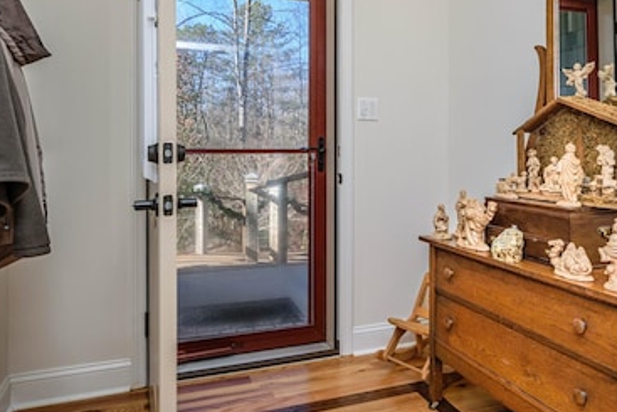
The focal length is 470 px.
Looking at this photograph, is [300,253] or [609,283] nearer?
[609,283]

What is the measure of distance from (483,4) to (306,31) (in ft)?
2.93

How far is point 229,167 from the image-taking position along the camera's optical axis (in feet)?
7.65

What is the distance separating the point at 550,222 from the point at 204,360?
1702 mm

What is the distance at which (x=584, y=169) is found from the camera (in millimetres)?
1615

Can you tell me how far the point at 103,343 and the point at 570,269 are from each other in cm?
181

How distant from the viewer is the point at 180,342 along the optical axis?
2361mm

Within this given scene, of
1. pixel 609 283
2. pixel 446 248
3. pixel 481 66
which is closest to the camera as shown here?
pixel 609 283

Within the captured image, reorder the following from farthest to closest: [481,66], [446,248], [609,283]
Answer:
[481,66], [446,248], [609,283]

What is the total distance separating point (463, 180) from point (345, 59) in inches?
33.8

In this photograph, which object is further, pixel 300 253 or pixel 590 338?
pixel 300 253

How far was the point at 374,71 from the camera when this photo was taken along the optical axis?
2.28m

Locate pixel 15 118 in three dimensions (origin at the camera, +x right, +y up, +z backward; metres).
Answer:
(-0.77, 0.24, -1.24)

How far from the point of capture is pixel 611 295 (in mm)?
1156

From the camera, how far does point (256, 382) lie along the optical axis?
7.09 ft

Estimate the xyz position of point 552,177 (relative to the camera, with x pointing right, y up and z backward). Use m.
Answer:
(0.84, 0.10, -1.56)

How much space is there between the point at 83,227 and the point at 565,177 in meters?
1.83

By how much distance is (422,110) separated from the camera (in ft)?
7.87

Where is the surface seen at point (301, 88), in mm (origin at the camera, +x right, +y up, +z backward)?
(-31, 623, -2391)

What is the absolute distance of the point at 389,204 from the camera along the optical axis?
2.40 metres

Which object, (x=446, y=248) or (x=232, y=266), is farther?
(x=232, y=266)

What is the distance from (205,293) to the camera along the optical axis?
242cm

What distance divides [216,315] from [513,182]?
1561mm
